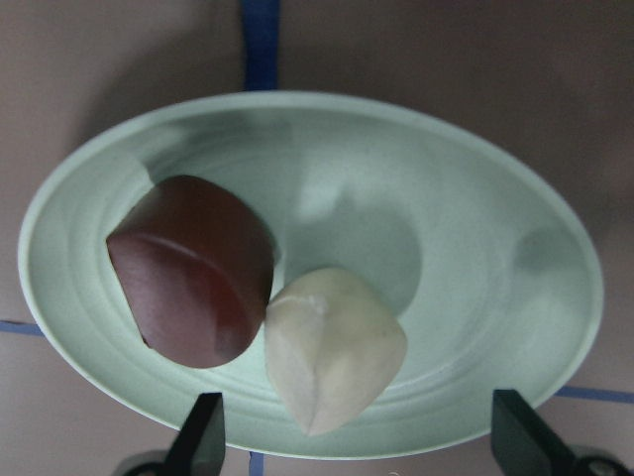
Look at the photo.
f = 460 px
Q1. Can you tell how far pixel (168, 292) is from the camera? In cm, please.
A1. About 13.1cm.

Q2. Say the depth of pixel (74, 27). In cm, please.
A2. Pixel (74, 27) sits about 12.2cm away.

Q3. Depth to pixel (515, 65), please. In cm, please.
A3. Close to 12.0cm.

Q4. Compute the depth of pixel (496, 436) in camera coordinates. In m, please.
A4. Roughly 0.144m from the viewpoint.

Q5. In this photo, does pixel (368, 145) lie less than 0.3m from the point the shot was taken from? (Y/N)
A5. Y.

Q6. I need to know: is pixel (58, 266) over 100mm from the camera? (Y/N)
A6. Y.

